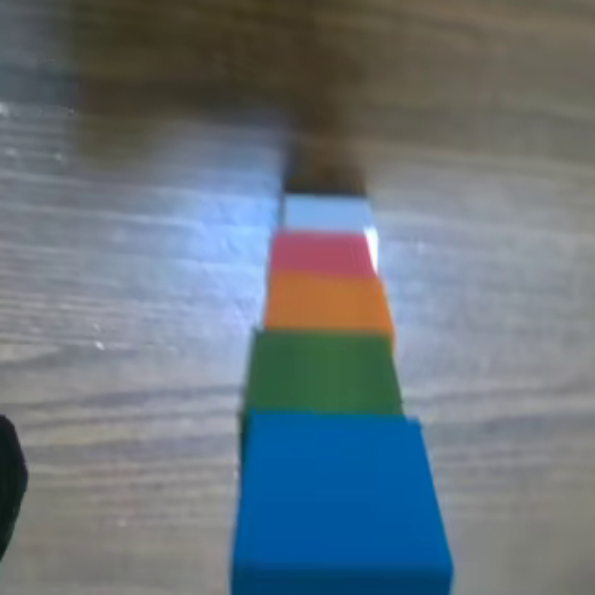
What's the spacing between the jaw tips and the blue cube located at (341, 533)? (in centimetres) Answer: 1.9
